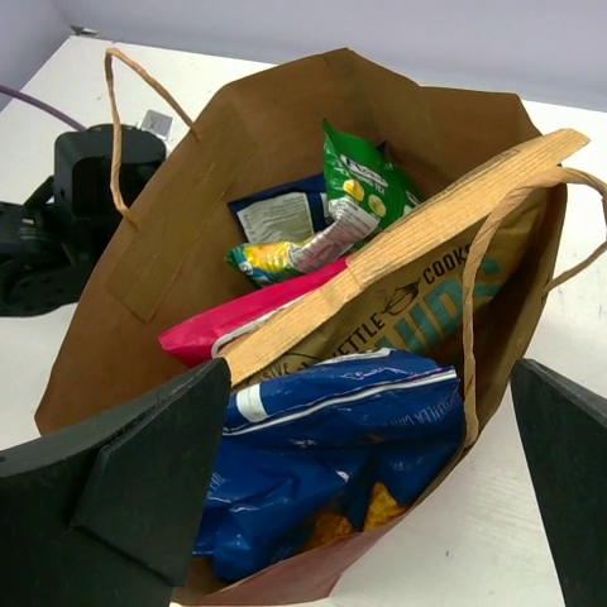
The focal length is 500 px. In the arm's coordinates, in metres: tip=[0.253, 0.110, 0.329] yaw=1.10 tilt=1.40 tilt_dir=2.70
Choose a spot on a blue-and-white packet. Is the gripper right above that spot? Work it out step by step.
Blue-and-white packet: at (339, 436)
Going straight down, the gripper lands at: (385, 417)
Error right in the image ≈ -0.021 m
Error up in the image ≈ -0.001 m
Image right, in the arm's axes = (cos(yaw), sin(yaw)) = (cos(1.10), sin(1.10)) = (0.454, 0.891)
Image up, in the arm's axes = (-sin(yaw), cos(yaw)) = (-0.891, 0.454)
Move = error right * image right + error up * image up = -0.021 * (0.454, 0.891) + (-0.001) * (-0.891, 0.454) = (-0.009, -0.019) m
Goal = tip + move = (0.253, 0.110) + (-0.009, -0.019) = (0.244, 0.091) m
Length of the move = sqrt((-0.009)^2 + (-0.019)^2) = 0.021 m
Lined up (within 0.02 m)? 0.021 >= 0.02, so no
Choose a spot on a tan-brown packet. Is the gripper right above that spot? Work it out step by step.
Tan-brown packet: at (409, 290)
Going straight down, the gripper lands at: (385, 417)
Error right in the image ≈ 0.009 m
Error up in the image ≈ 0.079 m
Image right, in the arm's axes = (cos(yaw), sin(yaw)) = (cos(1.10), sin(1.10)) = (0.454, 0.891)
Image up, in the arm's axes = (-sin(yaw), cos(yaw)) = (-0.891, 0.454)
Move = error right * image right + error up * image up = 0.009 * (0.454, 0.891) + 0.079 * (-0.891, 0.454) = (-0.066, 0.044) m
Goal = tip + move = (0.253, 0.110) + (-0.066, 0.044) = (0.187, 0.154) m
Length of the move = sqrt((-0.066)^2 + 0.044^2) = 0.079 m
Lined up (within 0.02 m)? 0.079 >= 0.02, so no
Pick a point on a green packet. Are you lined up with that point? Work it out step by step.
Green packet: at (364, 183)
Going straight down, the gripper lands at: (385, 417)
Error right in the image ≈ -0.018 m
Error up in the image ≈ 0.175 m
Image right, in the arm's axes = (cos(yaw), sin(yaw)) = (cos(1.10), sin(1.10)) = (0.454, 0.891)
Image up, in the arm's axes = (-sin(yaw), cos(yaw)) = (-0.891, 0.454)
Move = error right * image right + error up * image up = -0.018 * (0.454, 0.891) + 0.175 * (-0.891, 0.454) = (-0.164, 0.063) m
Goal = tip + move = (0.253, 0.110) + (-0.164, 0.063) = (0.089, 0.173) m
Length of the move = sqrt((-0.164)^2 + 0.063^2) = 0.176 m
Lined up (within 0.02 m)? 0.176 >= 0.02, so no
